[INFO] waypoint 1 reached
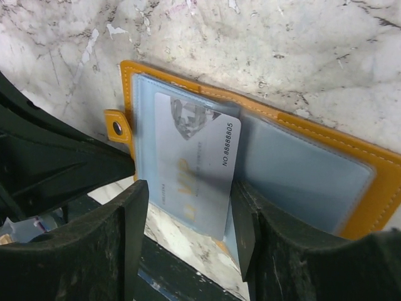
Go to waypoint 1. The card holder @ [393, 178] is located 93 mm from the end effector's fingertips.
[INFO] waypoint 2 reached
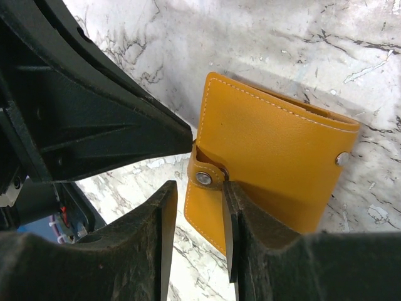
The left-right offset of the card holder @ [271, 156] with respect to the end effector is 34 mm right.
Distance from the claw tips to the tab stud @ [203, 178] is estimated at 9 mm.
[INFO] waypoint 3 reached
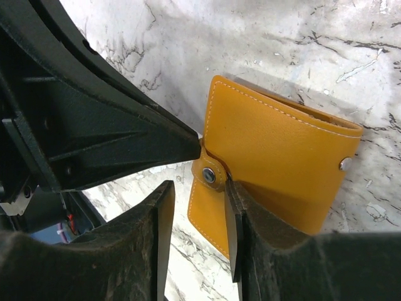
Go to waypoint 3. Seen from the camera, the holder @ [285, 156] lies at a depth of 124 mm.
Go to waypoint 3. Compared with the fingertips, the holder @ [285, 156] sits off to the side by 40 mm right.
